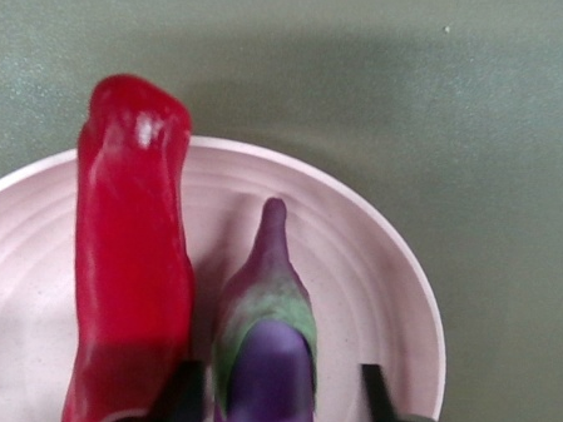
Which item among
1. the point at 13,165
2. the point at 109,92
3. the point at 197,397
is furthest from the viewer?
the point at 13,165

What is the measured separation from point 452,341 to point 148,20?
0.179 m

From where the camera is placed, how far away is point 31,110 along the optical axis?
6.57 inches

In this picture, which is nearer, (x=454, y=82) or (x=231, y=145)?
(x=231, y=145)

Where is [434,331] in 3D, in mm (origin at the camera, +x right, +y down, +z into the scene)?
(59, 46, 182)

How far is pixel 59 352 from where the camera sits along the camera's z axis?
0.594 ft

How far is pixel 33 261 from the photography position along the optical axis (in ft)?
0.554

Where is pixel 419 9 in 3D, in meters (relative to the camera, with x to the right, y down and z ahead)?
(0.051, -0.075, 0.179)

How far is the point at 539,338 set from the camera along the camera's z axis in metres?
0.221

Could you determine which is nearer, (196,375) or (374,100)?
(196,375)

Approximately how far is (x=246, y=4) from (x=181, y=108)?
5.9 centimetres

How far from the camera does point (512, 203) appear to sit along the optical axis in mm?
203

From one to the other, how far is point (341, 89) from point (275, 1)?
38 mm

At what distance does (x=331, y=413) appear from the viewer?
202 millimetres

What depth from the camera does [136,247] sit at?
0.446ft

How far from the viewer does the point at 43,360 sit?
0.180 meters

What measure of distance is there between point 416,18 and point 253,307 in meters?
0.123

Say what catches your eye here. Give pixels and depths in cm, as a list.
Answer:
- purple eggplant (266, 407): 11.9 cm
- red chili pepper (133, 281): 13.8 cm
